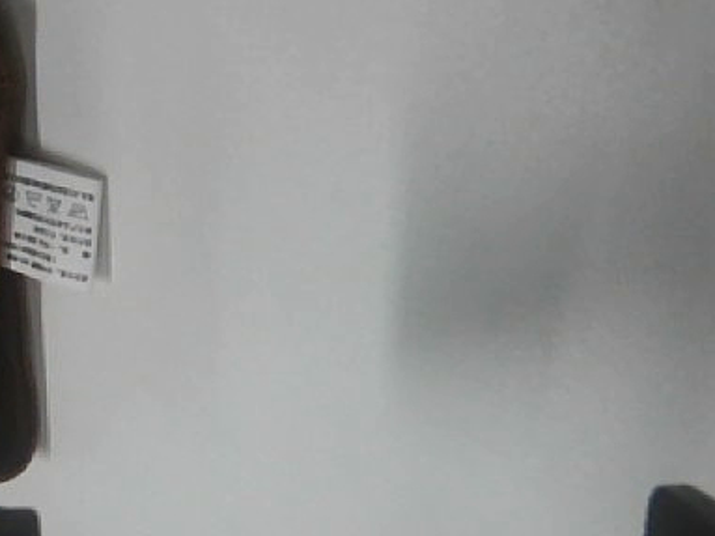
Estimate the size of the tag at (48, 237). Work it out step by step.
Real span ≈ 2.6 cm
Opposite edges: (44, 279), (57, 167)
Apparent span = sqrt((57 - 44)^2 + (279 - 167)^2) = 113 px
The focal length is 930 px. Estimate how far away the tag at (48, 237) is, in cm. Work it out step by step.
Distance = focal length * real span / apparent span = 930 * 2.6 / 113 = 21.4 cm
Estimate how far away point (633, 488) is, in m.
0.155
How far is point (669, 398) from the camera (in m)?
0.147
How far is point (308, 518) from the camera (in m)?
0.193
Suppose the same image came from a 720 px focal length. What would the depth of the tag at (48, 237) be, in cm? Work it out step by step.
Distance = focal length * real span / apparent span = 720 * 2.6 / 113 = 16.6 cm
